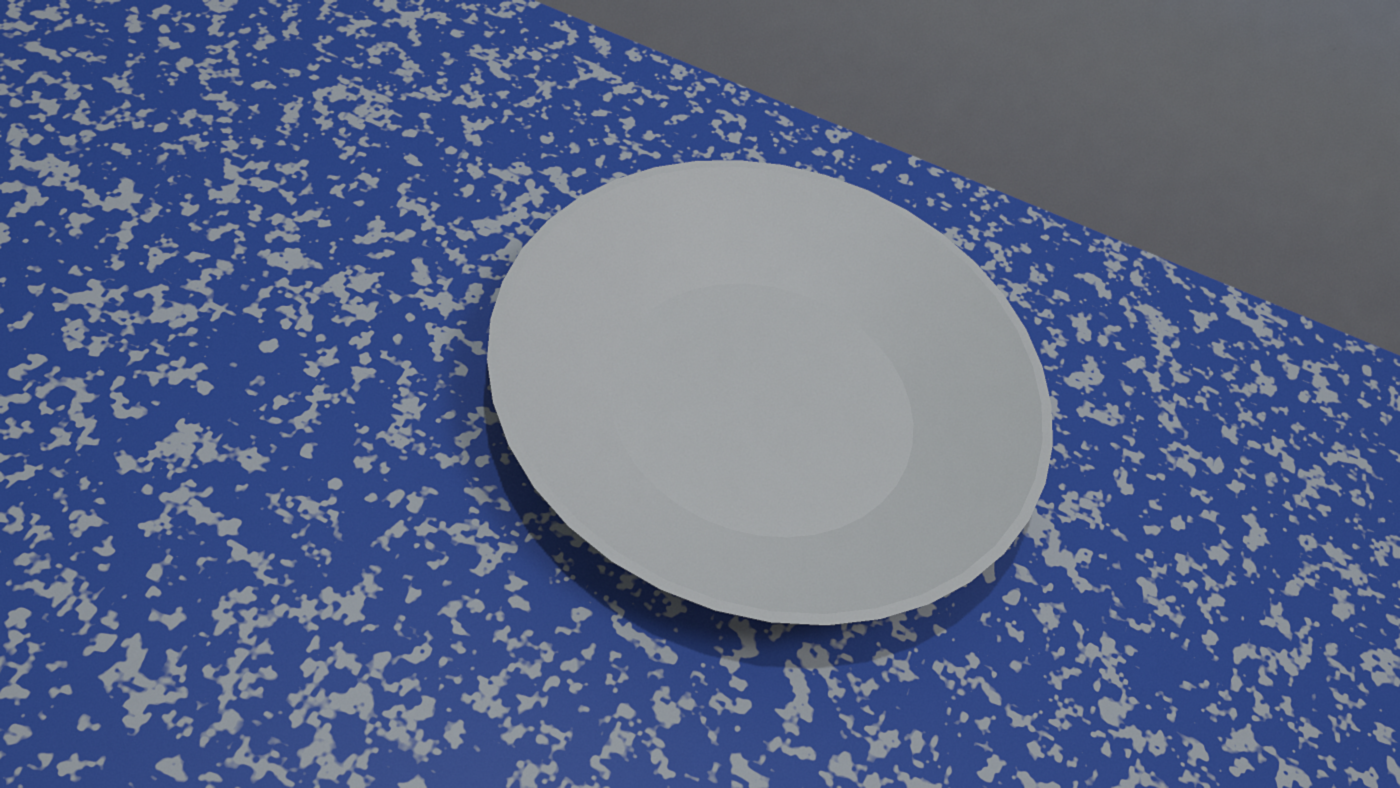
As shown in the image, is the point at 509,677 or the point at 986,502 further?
the point at 986,502

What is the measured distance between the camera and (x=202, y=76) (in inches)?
16.70

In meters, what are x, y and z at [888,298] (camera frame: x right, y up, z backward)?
(0.059, 0.030, -0.406)

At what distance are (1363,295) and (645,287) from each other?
1.245ft

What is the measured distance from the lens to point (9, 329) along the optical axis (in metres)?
0.35

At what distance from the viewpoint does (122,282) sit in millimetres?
370

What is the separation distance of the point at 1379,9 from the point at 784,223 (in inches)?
10.60

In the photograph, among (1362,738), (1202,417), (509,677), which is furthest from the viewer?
(1202,417)

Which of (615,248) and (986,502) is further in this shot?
(615,248)

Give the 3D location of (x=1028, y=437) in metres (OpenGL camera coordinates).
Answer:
(0.093, -0.012, -0.368)

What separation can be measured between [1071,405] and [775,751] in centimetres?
15.4

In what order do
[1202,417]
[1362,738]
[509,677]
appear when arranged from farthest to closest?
[1202,417]
[1362,738]
[509,677]

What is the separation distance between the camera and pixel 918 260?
0.41m

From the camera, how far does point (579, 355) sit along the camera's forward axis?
0.37 m

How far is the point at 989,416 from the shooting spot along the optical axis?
14.89 inches

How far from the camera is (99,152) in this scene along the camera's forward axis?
0.40m

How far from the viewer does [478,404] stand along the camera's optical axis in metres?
0.37

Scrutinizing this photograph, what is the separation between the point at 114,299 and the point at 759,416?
0.610 feet

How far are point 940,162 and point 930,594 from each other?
34.9cm

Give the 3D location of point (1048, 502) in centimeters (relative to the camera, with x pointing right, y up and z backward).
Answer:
(10.3, -3.2, -38.2)

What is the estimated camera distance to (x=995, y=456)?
0.37 m

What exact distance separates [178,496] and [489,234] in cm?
12.5
